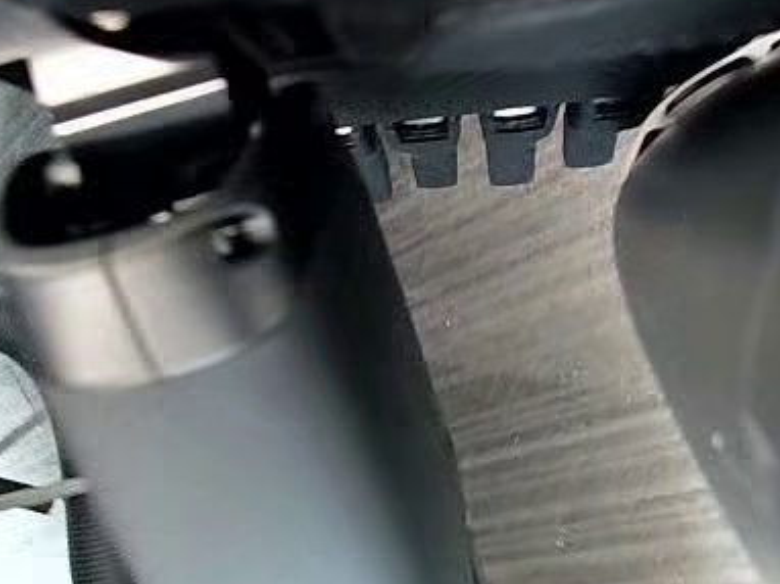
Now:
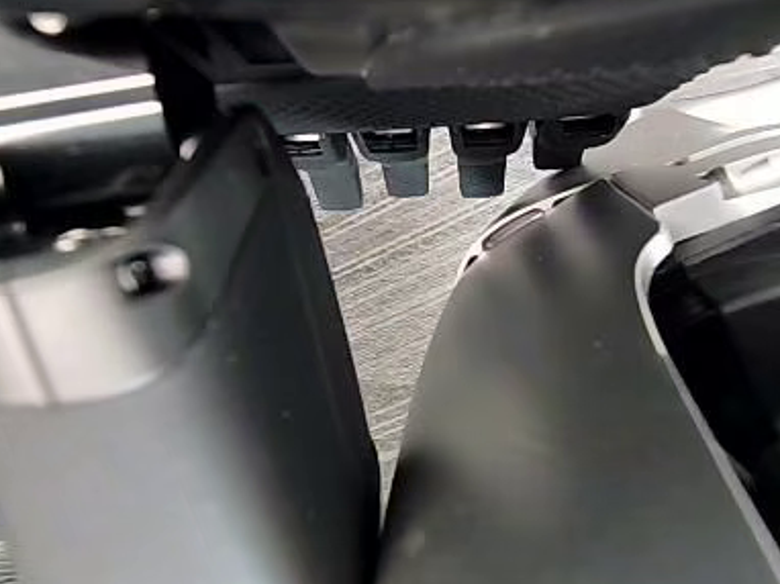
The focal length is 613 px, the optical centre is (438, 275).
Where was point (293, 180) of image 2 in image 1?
on the gripper
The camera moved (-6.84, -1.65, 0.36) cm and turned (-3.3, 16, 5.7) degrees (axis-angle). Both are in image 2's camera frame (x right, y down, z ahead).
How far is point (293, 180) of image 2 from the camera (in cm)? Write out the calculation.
Match in image 1: it moves with the camera, so can't triangulate
Depth by eye ≈ 7.1 cm
